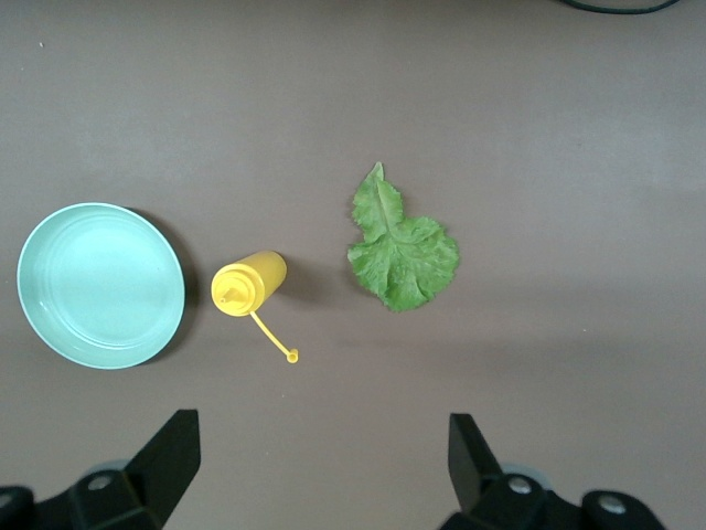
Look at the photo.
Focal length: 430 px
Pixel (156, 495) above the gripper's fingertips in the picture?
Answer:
no
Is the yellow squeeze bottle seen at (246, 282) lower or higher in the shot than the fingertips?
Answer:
higher
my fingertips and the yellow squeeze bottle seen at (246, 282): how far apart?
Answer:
22.3 cm
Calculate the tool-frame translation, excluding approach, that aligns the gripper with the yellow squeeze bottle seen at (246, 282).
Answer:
left 8.1 cm, then up 2.3 cm
